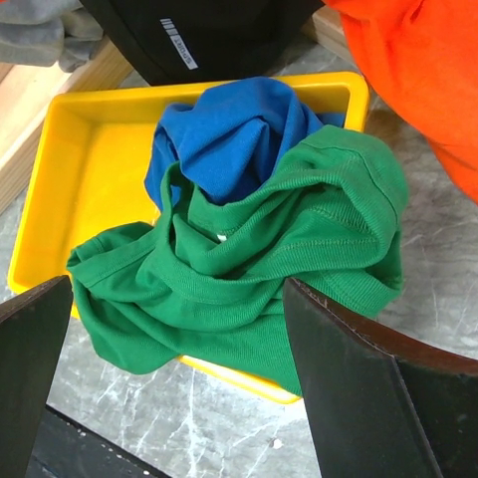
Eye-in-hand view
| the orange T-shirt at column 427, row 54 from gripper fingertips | 24.5 cm |
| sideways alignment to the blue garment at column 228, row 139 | 3.5 cm to the right |
